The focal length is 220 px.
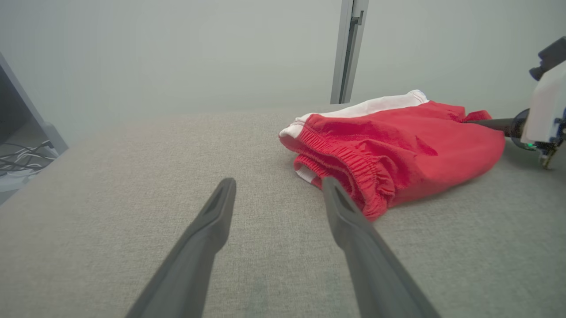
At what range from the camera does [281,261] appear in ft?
0.503

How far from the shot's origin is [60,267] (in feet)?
0.507

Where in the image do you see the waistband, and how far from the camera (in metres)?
(354, 163), 0.156 metres

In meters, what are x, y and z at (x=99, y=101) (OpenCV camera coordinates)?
(-0.574, -0.210, 0.653)

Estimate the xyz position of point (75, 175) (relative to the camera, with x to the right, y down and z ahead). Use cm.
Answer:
(-24.8, 0.8, 24.8)

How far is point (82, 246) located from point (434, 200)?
0.301 meters

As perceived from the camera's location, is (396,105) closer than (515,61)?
Yes

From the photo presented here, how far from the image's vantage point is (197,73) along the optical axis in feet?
2.067

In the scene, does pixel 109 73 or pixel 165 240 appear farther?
pixel 109 73

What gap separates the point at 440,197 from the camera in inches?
7.68

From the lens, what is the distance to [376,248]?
0.066m

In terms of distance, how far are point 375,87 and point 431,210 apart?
0.627 m

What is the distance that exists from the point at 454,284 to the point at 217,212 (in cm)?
16.3

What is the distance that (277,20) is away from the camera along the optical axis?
22.34 inches

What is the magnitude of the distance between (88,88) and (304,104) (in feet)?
2.168

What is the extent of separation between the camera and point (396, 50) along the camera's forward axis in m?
0.636

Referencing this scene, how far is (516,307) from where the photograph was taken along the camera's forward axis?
0.422 ft

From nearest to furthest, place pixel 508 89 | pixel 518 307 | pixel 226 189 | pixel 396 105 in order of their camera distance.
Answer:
pixel 226 189
pixel 518 307
pixel 396 105
pixel 508 89
